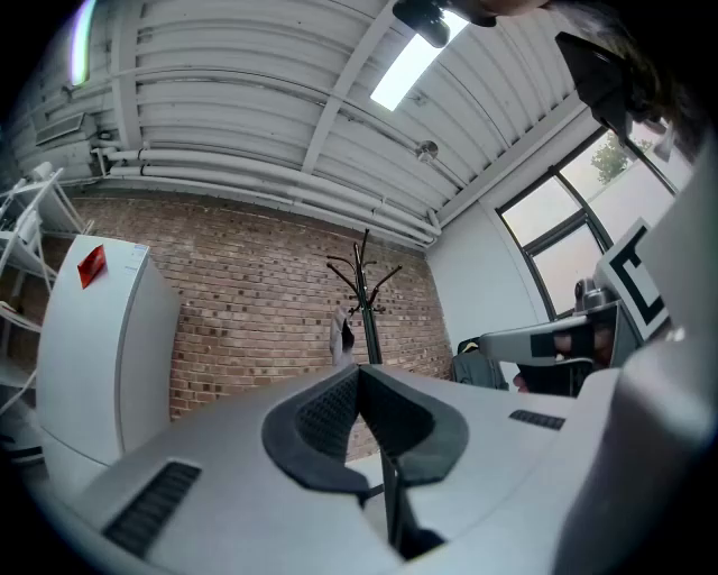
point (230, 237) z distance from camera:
115.6 cm
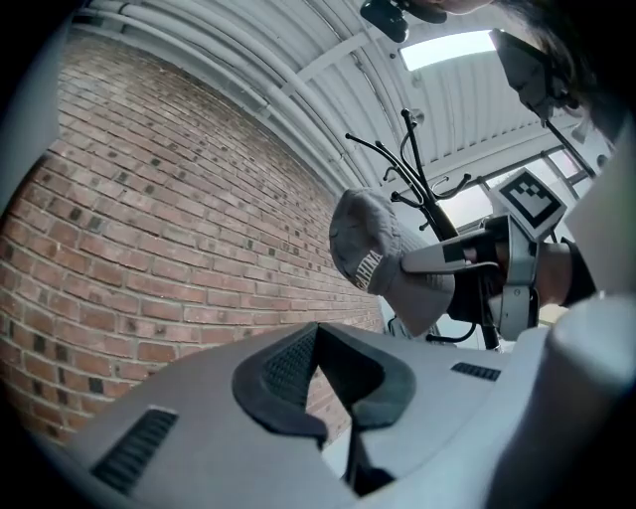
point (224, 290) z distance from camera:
45.4 cm
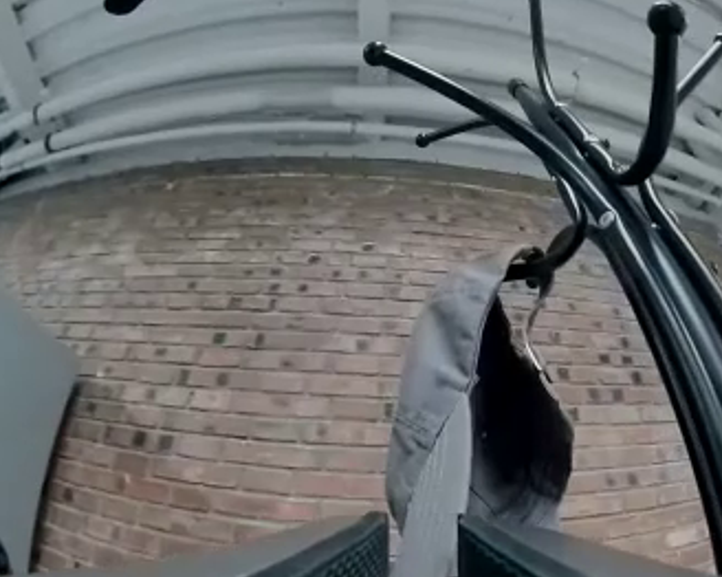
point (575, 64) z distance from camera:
126.5 cm
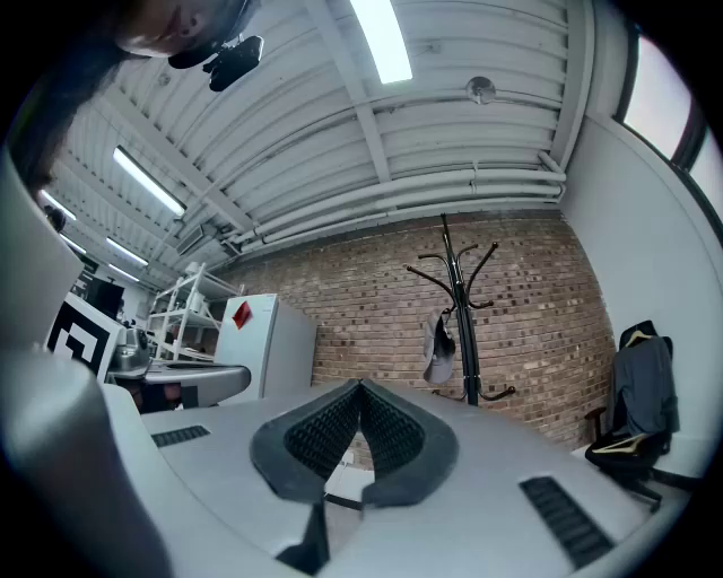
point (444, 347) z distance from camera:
63.6 cm
